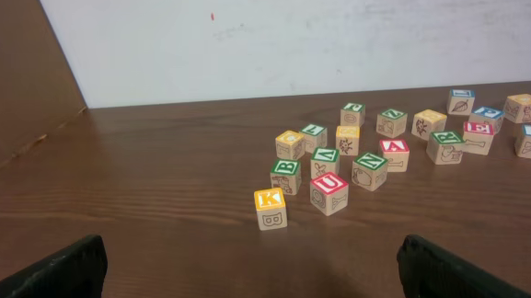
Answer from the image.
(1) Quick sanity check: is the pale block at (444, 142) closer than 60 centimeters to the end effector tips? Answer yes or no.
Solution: Yes
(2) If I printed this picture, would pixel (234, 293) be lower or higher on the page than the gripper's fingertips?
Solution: Lower
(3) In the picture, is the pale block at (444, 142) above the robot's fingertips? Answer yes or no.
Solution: Yes
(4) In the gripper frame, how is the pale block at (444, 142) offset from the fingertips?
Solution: 23.3 centimeters right / 7.9 centimeters down / 25.1 centimeters forward
